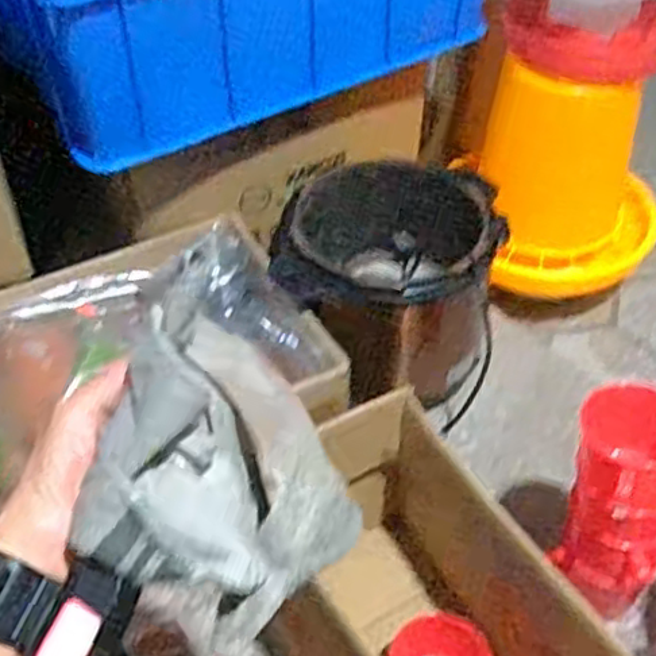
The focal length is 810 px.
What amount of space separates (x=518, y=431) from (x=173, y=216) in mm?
529

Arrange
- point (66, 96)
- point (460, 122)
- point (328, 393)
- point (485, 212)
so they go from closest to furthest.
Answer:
1. point (66, 96)
2. point (328, 393)
3. point (485, 212)
4. point (460, 122)

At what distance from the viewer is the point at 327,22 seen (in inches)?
36.63

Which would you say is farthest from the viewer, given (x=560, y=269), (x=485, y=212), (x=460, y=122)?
(x=460, y=122)

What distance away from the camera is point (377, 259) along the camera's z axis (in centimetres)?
113.4

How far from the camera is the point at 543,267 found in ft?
3.82

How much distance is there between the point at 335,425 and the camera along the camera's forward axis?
82.5cm

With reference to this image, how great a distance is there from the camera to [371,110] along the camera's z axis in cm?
111.1

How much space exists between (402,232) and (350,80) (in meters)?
0.23

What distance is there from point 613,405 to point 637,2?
55.0cm

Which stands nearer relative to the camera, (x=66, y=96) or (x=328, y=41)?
(x=66, y=96)

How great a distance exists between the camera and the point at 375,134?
1145 millimetres

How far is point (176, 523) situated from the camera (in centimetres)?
39.9

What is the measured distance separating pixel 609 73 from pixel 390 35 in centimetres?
29.9

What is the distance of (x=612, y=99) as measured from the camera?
1065mm

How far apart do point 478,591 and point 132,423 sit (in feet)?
1.78

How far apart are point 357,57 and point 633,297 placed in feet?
2.01

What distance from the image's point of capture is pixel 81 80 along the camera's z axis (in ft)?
2.61

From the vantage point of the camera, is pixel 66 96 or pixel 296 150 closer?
pixel 66 96

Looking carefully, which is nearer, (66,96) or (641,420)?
(641,420)

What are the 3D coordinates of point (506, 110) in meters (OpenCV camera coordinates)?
(0.246, -0.300, 1.101)

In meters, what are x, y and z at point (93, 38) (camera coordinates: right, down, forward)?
(-0.224, -0.277, 0.766)

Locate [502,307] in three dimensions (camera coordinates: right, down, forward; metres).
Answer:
(0.257, -0.032, 1.193)
